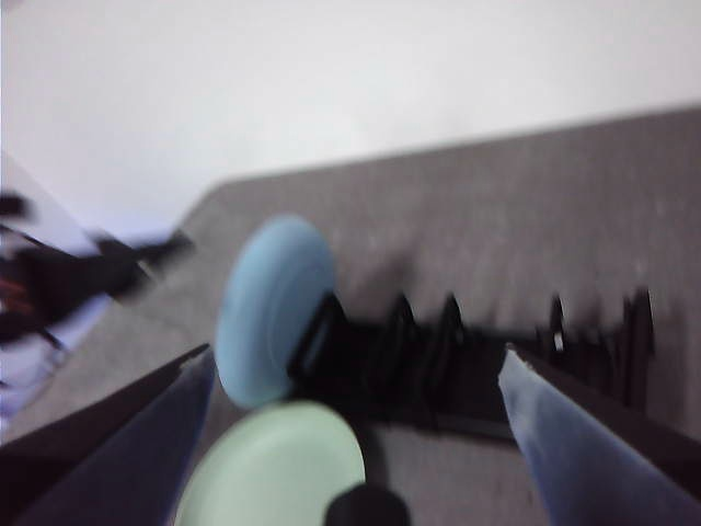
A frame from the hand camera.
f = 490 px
The camera is separated from the point at [180, 403] by 10.7cm.
From the lens, the point at [245, 178] is about 105.6cm away.
When the point at [280, 195] and the blue plate at pixel [274, 307] are compared by distance to the camera, the closer is the blue plate at pixel [274, 307].
With the point at [462, 504] set to zero depth, the point at [191, 272] sits at 45.0cm.
The point at [441, 490] is at a depth of 42.5cm.
